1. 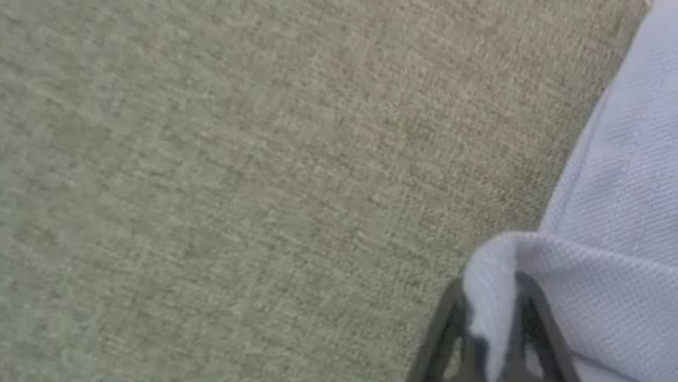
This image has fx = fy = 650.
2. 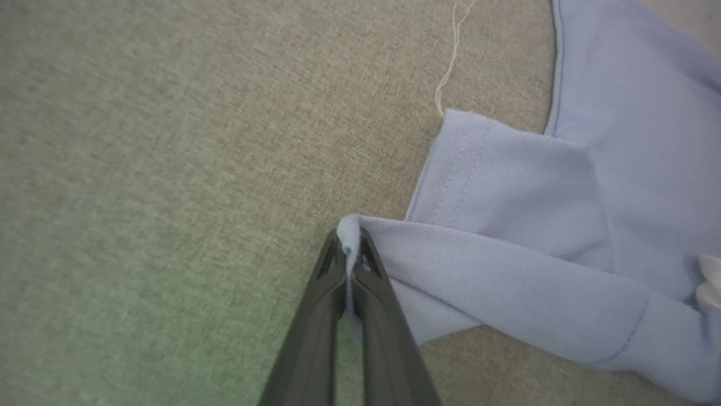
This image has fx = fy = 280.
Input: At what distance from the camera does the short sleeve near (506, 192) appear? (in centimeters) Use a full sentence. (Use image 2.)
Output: The z-distance from the camera to the short sleeve near (506, 192) is 11.0 centimeters.
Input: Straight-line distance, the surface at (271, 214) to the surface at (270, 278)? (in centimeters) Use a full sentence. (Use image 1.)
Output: From the surface at (271, 214) to the surface at (270, 278) it is 1.2 centimeters.
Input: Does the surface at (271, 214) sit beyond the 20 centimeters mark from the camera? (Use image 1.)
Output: no
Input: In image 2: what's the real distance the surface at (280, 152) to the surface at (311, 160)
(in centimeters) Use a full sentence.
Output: The segment joining the surface at (280, 152) and the surface at (311, 160) has a length of 1.1 centimeters.
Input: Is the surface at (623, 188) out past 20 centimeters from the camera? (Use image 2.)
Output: no
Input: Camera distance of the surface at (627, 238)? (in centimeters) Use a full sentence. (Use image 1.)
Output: The distance from the camera to the surface at (627, 238) is 12.4 centimeters.
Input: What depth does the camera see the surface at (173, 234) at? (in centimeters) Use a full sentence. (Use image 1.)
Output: The camera sees the surface at (173, 234) at a depth of 13.2 centimeters.
